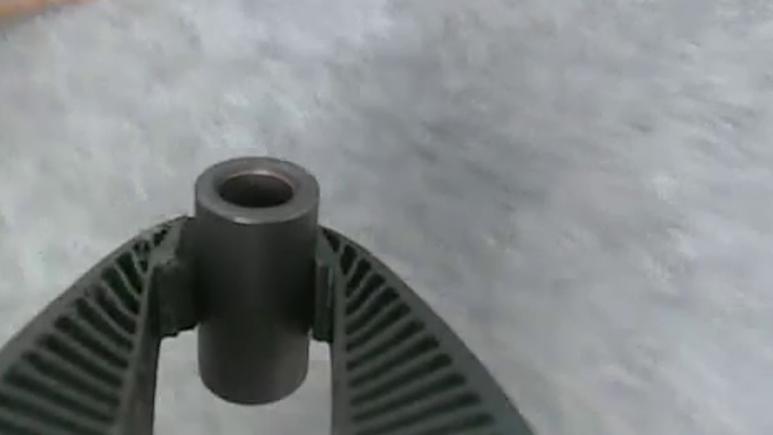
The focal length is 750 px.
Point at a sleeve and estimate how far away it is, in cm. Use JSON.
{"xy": [254, 271], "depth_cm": 11.9}
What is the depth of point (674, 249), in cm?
27.5
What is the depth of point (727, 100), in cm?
29.4
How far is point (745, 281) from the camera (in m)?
0.273
